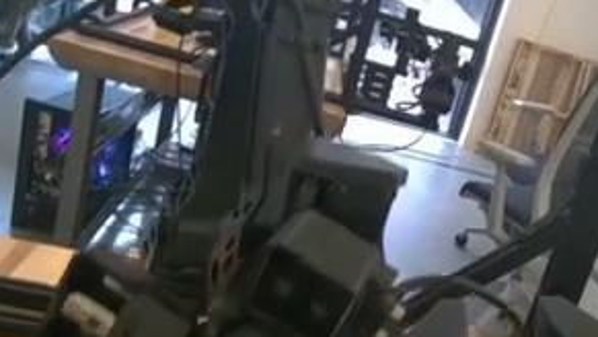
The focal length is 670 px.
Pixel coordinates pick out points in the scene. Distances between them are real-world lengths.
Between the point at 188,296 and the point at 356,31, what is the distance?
2467 mm

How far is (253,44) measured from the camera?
32.2 centimetres

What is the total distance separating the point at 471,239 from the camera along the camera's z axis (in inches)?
126.91

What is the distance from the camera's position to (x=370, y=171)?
13.84 inches

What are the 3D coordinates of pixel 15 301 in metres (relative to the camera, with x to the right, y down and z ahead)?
(-0.260, 0.127, 0.690)

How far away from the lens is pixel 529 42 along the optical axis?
4128 mm

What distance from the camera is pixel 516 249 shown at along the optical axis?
2.002 ft

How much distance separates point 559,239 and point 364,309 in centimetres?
38.2

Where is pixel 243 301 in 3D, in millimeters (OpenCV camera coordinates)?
(-23, 58, 300)

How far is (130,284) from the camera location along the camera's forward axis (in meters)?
0.300

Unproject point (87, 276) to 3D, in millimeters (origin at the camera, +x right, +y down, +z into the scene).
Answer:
(-88, 47, 310)

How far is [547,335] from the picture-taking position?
0.088 m

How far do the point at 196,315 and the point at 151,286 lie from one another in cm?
2.2

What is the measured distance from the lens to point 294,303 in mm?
292

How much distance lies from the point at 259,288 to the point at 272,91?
0.304ft

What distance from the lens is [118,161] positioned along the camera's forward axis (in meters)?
2.592
